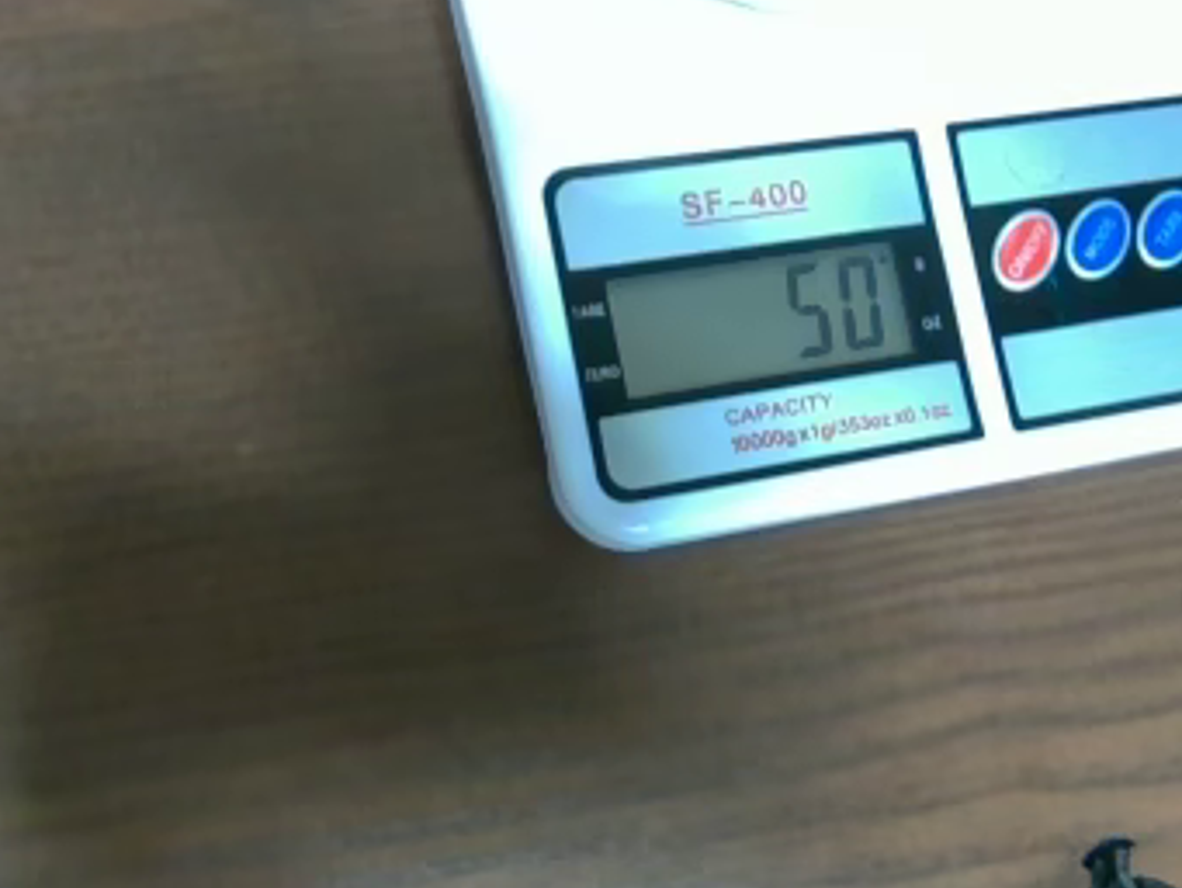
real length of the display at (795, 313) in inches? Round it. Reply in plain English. The span of the display at (795, 313) along its longest direction is 2 inches.
